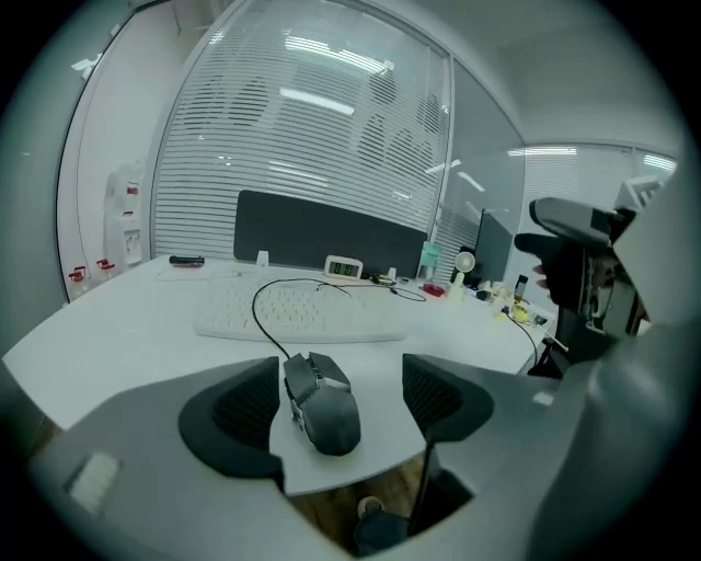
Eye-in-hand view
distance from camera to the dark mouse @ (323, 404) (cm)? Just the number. 12.3
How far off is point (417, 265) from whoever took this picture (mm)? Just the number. 772
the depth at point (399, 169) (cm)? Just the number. 65.9
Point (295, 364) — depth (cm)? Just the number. 17.0
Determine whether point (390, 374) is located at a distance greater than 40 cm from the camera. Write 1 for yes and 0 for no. 0
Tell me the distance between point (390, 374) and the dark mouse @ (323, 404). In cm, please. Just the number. 12.4
